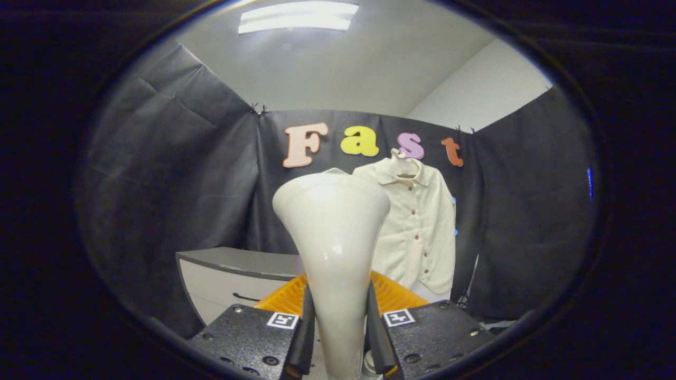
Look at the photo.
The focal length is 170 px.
[request] Depth reading at the cream shirt seen at (420, 226)?
[reply] 21.3 in
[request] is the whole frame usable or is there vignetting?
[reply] There's heavy vignetting, with the fisheye view fading to black at the sides and corners.
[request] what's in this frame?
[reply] A gripper holds a glossy white flared object in front of a cream button-up shirt hanging against black fabric, with colourful letters above and a white cabinet with a grey top at the left.
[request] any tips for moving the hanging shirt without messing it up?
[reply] Lift it by its hanger if you can, and keep the fabric from snagging or dragging.
[request] What's the camera depth reading for the point seen at (333, 248)?
[reply] 4.1 in
